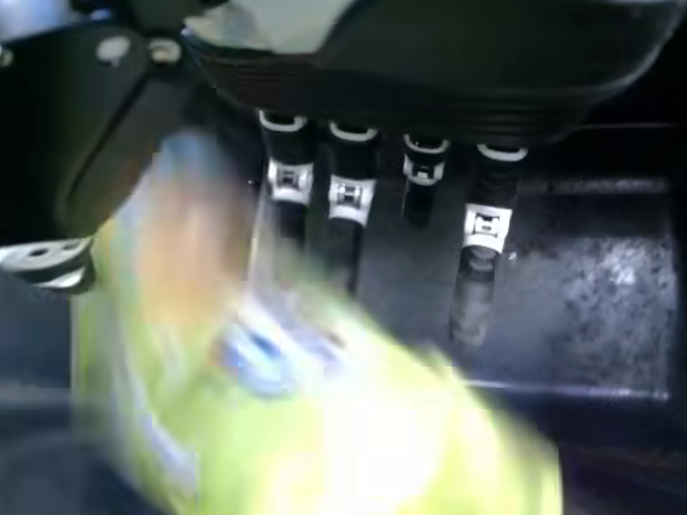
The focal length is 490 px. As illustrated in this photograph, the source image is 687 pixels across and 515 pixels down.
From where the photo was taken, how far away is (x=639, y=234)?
233mm

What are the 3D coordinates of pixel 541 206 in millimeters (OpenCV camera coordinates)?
(113, -28, 263)

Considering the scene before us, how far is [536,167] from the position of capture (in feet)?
0.88

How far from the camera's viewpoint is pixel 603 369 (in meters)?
0.23

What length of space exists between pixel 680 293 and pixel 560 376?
7.8 cm

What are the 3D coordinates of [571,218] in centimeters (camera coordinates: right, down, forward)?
(12.7, -2.1, 25.3)

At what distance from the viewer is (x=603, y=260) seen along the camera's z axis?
23.9 cm

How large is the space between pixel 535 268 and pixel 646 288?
62 millimetres

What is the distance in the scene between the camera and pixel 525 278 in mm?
257

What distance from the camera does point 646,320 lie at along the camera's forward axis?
0.22 meters

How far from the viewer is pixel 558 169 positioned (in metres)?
0.26

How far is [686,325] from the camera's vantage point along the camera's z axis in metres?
0.21

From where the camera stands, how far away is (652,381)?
21.0 centimetres

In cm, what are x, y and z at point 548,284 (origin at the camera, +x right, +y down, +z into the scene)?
(11.1, 1.5, 25.1)

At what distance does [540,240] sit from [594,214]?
1.33 inches

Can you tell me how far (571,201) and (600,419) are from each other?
12.1 cm

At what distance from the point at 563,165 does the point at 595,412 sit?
5.49 inches

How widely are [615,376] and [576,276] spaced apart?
0.06m
